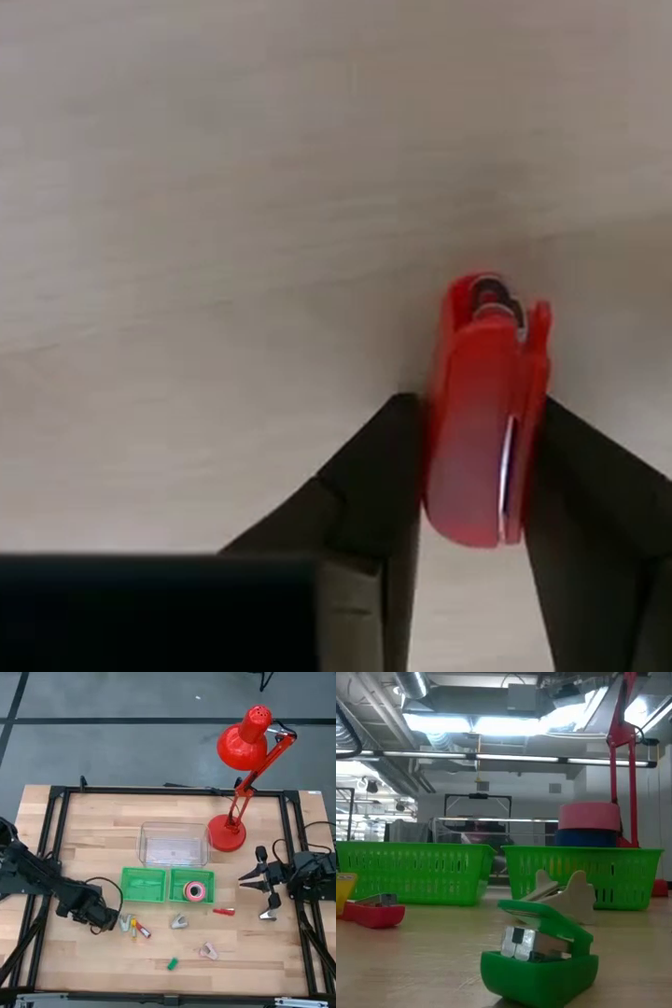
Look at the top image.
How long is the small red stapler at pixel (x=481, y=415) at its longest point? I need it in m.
0.039 m
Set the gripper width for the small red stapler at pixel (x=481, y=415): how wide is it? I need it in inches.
0.6 in
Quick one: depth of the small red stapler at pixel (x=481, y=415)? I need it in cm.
9.5 cm
